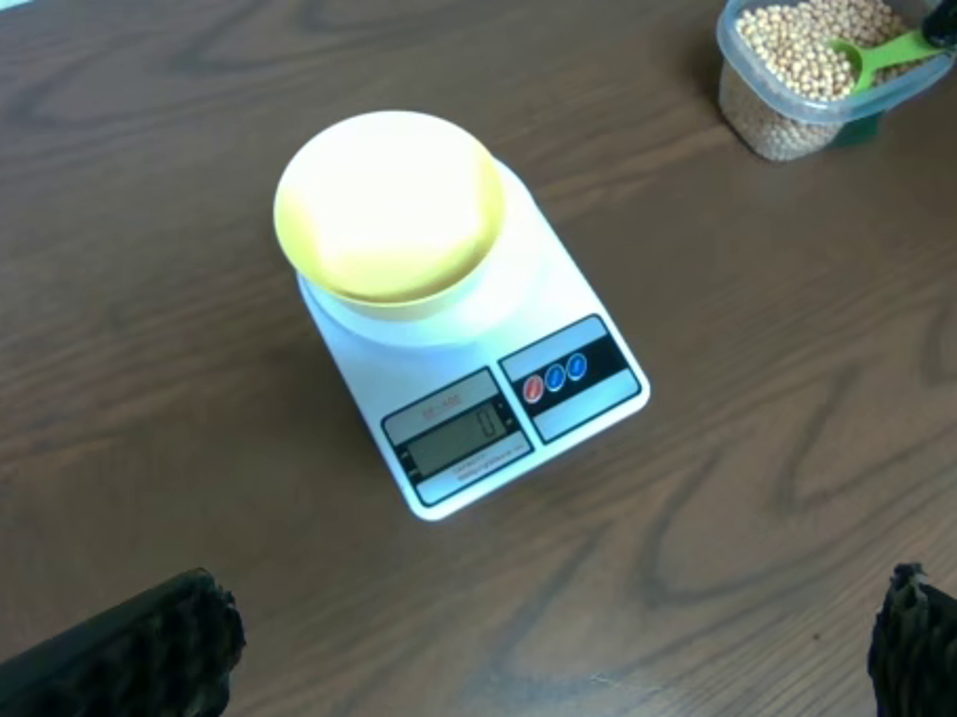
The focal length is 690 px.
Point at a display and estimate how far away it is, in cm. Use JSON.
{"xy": [470, 432], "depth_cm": 37.5}
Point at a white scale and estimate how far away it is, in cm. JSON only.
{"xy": [489, 381], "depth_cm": 38.4}
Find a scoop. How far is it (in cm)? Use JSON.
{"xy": [905, 49], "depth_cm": 43.5}
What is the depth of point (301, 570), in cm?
35.7
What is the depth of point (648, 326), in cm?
43.0
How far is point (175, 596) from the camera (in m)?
0.085
